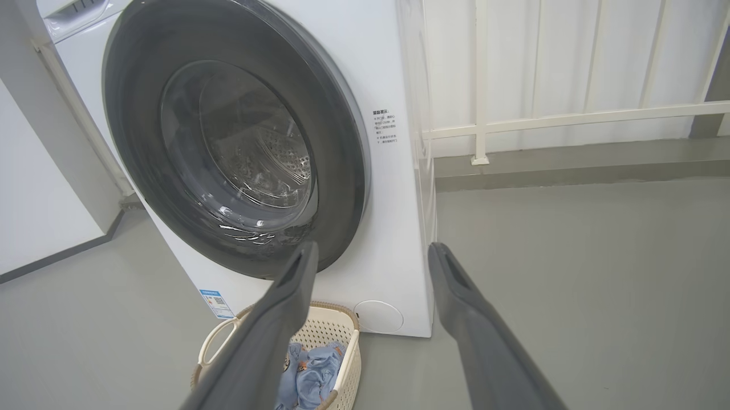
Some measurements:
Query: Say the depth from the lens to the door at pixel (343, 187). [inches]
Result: 16.3 in
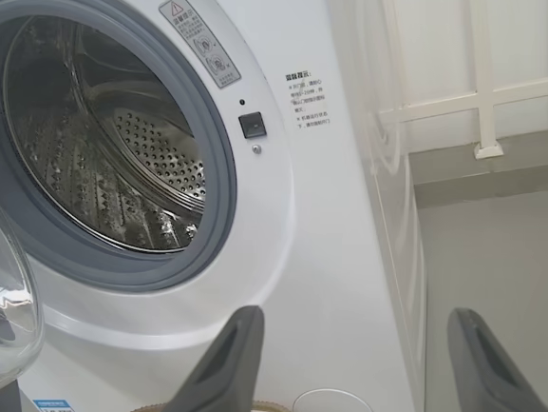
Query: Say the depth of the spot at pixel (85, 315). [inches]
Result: 25.6 in
